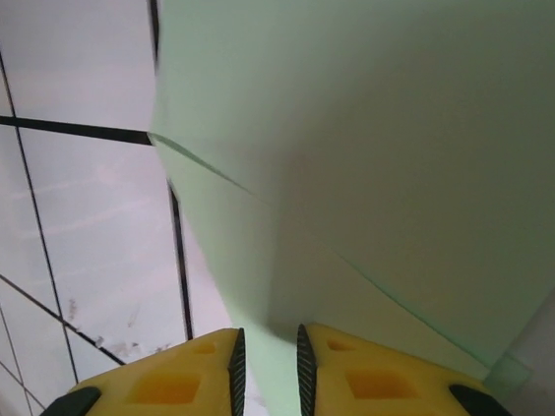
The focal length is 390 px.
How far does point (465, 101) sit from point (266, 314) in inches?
2.67

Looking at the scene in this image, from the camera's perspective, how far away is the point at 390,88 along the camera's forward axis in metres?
0.066

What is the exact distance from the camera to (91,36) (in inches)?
4.37

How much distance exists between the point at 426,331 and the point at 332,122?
0.044m

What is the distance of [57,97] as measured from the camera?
133mm

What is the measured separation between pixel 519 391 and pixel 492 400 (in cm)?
1.2

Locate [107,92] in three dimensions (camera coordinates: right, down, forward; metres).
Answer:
(-0.051, -0.035, 0.114)

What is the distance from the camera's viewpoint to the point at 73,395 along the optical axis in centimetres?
6.1

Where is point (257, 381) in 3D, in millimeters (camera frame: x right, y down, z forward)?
(-6, 49, 110)

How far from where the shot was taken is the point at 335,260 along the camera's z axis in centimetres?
8.3

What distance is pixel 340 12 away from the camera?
0.067 metres

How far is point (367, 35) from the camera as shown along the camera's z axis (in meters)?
0.066

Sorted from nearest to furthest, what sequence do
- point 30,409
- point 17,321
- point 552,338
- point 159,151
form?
point 552,338 → point 159,151 → point 17,321 → point 30,409

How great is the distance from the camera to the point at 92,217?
14.3cm

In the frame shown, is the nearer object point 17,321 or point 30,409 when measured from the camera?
point 17,321

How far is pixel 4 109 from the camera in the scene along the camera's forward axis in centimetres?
16.3

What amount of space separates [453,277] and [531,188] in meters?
0.020

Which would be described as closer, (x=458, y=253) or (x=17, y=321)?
(x=458, y=253)

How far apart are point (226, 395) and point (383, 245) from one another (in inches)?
1.57

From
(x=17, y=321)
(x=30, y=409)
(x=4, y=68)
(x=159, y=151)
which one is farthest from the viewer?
(x=30, y=409)

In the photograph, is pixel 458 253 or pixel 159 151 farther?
pixel 159 151

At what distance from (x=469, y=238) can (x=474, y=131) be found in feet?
0.059

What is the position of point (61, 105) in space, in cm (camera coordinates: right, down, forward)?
(-7.6, -3.6, 13.3)
